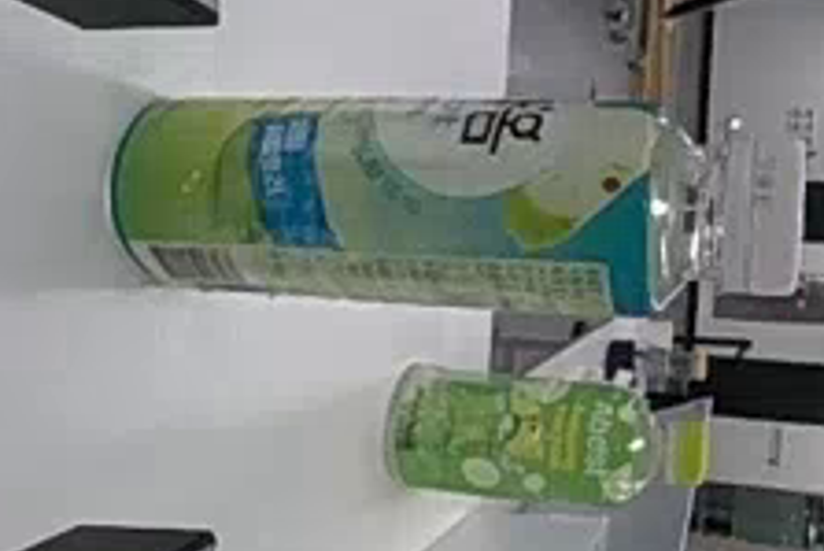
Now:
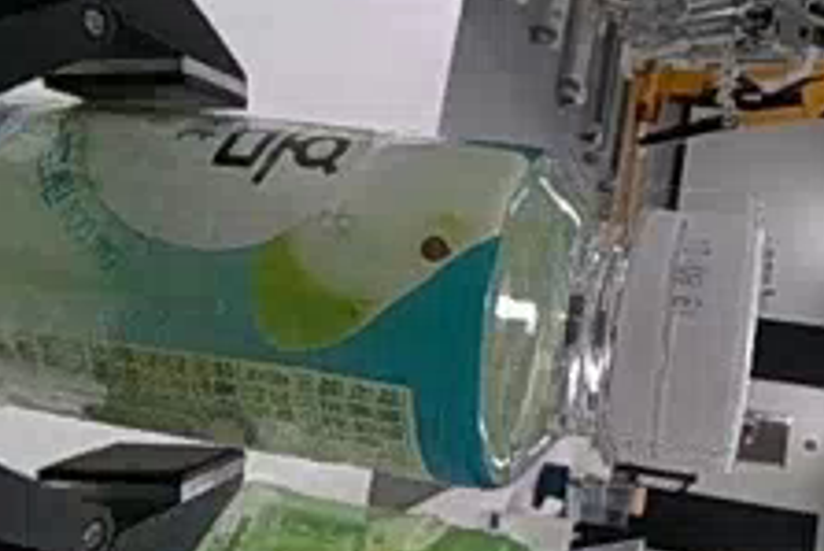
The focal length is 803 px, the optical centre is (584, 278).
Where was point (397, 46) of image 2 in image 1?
out of view
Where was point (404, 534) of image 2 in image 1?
[540, 390]
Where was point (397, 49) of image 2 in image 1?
out of view
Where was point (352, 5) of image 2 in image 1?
out of view
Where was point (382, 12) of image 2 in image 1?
out of view
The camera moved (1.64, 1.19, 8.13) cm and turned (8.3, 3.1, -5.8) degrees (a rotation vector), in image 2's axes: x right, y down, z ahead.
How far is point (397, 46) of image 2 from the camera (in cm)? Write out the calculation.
In image 1: out of view, so can't triangulate
Depth ≈ 41.6 cm
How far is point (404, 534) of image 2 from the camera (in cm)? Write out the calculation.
In image 1: (540, 390)
Lens distortion: small
Without the rotation = (540, 390) rotated by (-8.3, -3.1, 5.8) degrees = (477, 505)
Disparity in x = 477 − 404 = 73 px
Pixels from centre = 477 − 584 = -107 px
Depth = (focal length × move right − pixels from centre × move ahead) / disparity = (803 × 1.64 − (-107) × 8.13) / 73 = (1316.92 − (-869.91)) / 73 = 2186.83 / 73 = 30.0 cm
